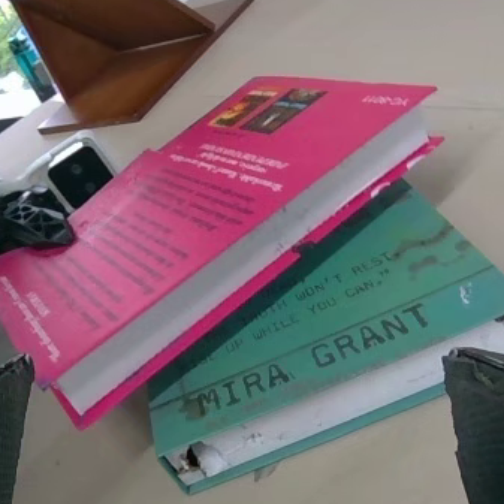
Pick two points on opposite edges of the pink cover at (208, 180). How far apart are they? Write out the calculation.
Physical span ≈ 22.5 cm
Opposite edges: (9, 332), (338, 81)
Apparent span = sqrt((338 - 9)^2 + (332 - 81)^2) = 414 px
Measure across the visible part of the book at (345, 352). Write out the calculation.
Physical span ≈ 16.5 cm
Opposite edges: (178, 479), (478, 252)
Apparent span = sqrt((478 - 178)^2 + (479 - 252)^2) = 376 px
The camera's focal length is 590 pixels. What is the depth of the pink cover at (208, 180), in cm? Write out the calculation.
Distance from the camera = focal length * physical span / apparent span = 590 * 22.5 / 414 = 32.1 cm
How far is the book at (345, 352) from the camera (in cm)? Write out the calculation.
Distance from the camera = focal length * physical span / apparent span = 590 * 16.5 / 376 = 25.9 cm
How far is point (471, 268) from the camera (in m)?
0.252
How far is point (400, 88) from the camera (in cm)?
29.0
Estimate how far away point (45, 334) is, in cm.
26.5
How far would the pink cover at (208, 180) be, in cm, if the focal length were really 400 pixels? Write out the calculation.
Distance from the camera = focal length * physical span / apparent span = 400 * 22.5 / 414 = 21.7 cm
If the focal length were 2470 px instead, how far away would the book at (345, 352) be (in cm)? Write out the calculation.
Distance from the camera = focal length * physical span / apparent span = 2470 * 16.5 / 376 = 108.4 cm
